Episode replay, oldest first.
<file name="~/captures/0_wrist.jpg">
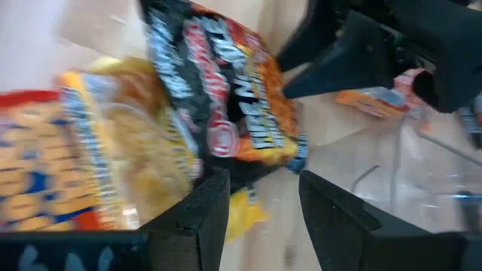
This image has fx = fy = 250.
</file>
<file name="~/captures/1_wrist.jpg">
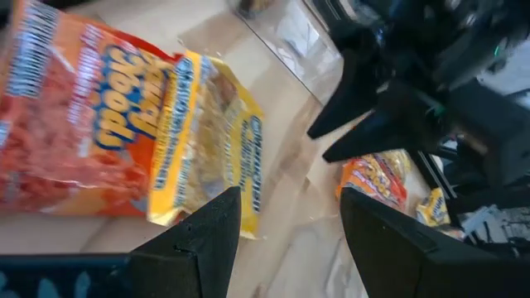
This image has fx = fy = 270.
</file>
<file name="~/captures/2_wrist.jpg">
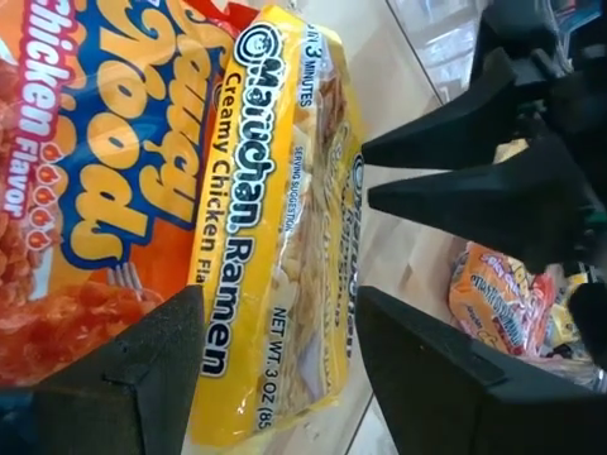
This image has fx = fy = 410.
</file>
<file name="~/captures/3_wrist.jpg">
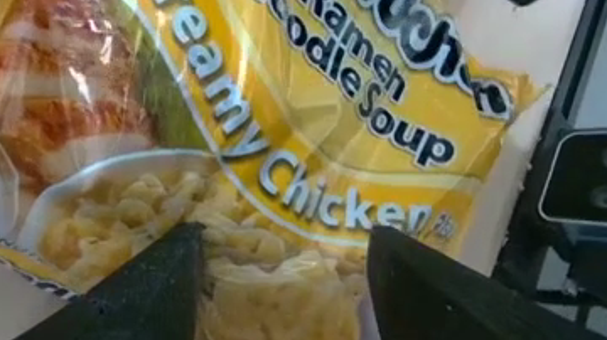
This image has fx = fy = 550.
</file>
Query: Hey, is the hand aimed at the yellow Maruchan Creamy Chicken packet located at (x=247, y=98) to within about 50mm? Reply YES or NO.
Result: YES
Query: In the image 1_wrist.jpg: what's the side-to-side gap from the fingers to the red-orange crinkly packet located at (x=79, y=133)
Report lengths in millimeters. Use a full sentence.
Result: The left/right displacement of the red-orange crinkly packet located at (x=79, y=133) relative to the tool tip is 117mm left.
